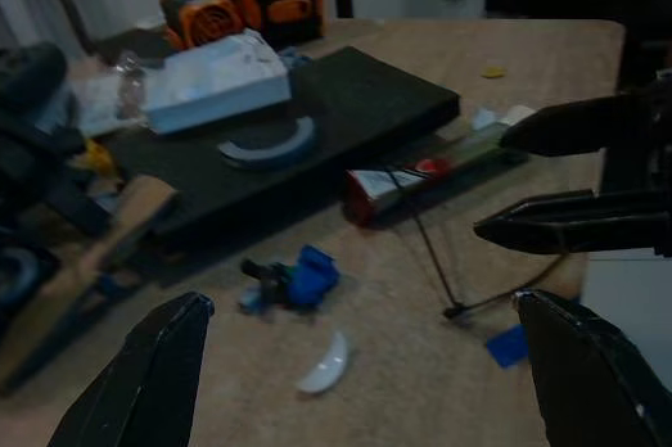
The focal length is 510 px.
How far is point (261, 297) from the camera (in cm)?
29.0
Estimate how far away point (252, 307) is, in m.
0.293
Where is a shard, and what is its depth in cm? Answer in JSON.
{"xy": [325, 362], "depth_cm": 25.9}
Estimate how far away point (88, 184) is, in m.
0.342
